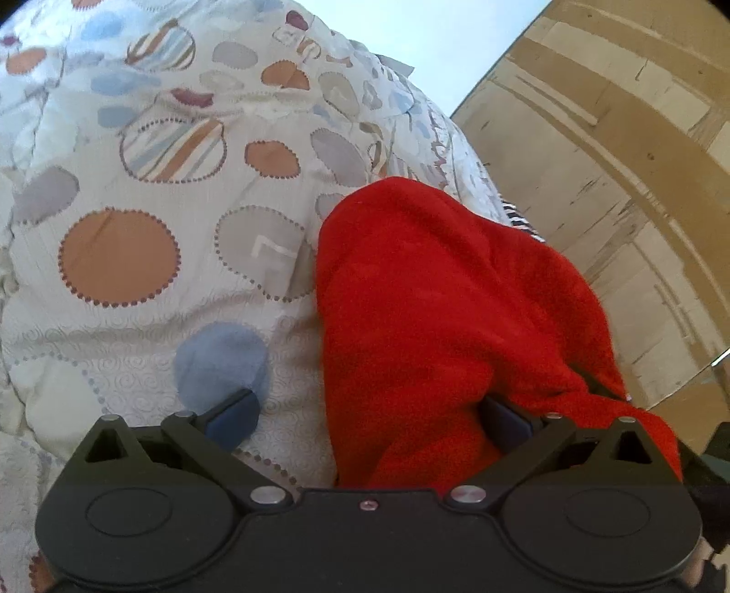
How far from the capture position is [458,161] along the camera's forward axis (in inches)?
18.17

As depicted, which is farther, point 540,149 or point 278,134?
point 540,149

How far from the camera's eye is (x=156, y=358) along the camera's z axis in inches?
4.49

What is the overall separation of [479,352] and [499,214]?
41.7cm

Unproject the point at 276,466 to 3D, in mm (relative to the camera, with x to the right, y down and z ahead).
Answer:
(-36, 59, 119)

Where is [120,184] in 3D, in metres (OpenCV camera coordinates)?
(-0.140, -0.073, 0.144)

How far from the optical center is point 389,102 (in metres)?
0.432

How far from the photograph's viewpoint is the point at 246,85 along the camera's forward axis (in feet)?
0.846

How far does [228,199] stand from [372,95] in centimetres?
33.9

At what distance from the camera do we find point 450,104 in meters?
1.215

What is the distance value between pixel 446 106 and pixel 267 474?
1.491 metres

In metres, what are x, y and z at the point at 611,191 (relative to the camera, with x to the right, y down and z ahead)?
(0.633, -0.322, 0.682)

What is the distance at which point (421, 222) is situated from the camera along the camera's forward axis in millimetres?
164

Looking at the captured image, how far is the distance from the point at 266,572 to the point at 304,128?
0.311 m

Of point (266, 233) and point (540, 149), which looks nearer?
point (266, 233)

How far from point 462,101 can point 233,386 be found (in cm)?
149.4

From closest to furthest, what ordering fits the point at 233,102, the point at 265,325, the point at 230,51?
the point at 265,325, the point at 233,102, the point at 230,51

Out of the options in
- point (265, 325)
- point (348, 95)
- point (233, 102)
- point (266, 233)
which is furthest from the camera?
point (348, 95)

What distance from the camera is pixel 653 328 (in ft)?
1.869

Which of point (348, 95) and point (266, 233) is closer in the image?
point (266, 233)

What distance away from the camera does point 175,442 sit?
7.5 centimetres

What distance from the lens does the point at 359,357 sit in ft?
0.432

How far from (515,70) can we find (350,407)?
140.6cm
